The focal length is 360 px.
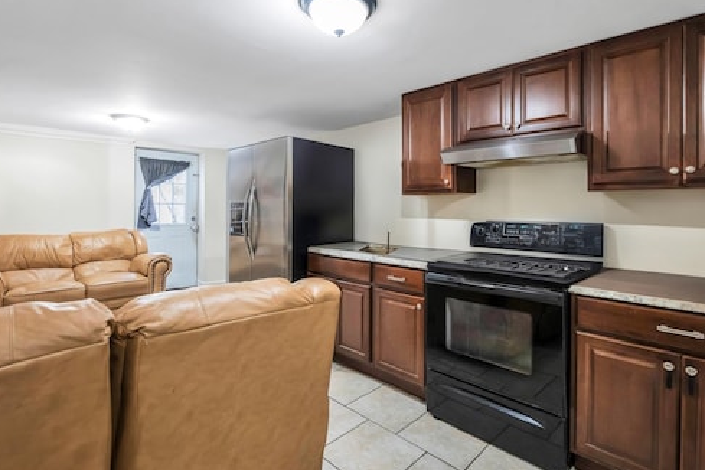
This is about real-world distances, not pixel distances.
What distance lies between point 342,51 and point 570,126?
4.57 ft

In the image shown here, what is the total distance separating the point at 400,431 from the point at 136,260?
3.68 meters

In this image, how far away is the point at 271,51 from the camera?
2.10m

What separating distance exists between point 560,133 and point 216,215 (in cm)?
506

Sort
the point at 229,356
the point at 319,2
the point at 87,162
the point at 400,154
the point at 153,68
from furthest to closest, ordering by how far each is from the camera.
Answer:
the point at 87,162 → the point at 400,154 → the point at 153,68 → the point at 319,2 → the point at 229,356

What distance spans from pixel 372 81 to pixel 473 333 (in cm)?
183

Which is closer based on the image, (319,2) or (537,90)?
(319,2)

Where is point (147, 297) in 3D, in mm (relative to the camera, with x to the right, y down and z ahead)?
(-606, 181, 1107)

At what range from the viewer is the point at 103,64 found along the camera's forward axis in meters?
2.35

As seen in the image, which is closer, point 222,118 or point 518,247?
point 518,247

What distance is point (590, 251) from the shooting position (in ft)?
7.22

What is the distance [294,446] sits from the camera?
4.82ft

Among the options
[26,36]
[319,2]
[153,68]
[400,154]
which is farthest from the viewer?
[400,154]

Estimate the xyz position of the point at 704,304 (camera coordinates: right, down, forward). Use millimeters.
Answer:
(1375, 268, 1421)

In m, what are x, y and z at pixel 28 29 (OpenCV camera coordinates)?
(-1.73, -1.10, 1.89)

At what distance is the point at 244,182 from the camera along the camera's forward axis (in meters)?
3.63

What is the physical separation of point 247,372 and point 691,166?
2.15 meters

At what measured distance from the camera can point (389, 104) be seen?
310 centimetres

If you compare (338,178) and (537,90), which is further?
(338,178)

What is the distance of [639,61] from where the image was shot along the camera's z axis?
1772 mm

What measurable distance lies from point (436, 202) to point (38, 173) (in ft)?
15.9

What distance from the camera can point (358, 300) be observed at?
2842mm

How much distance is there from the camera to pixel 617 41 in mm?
1819
